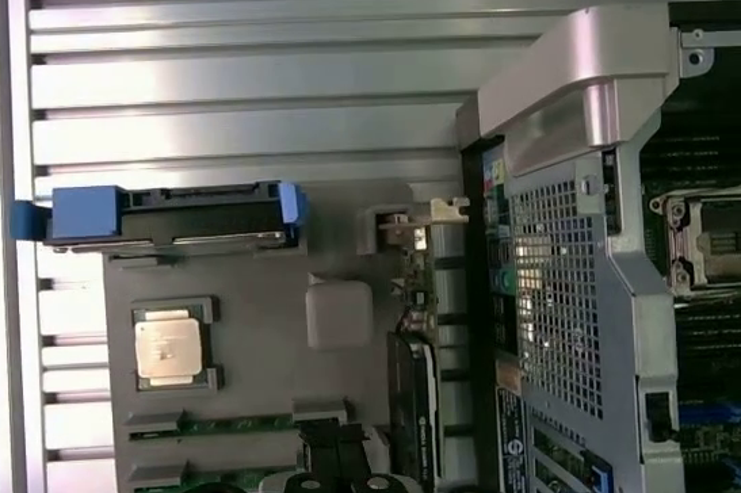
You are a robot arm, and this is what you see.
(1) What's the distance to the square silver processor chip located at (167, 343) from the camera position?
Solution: 0.352 m
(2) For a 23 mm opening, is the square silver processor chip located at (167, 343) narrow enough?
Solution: no
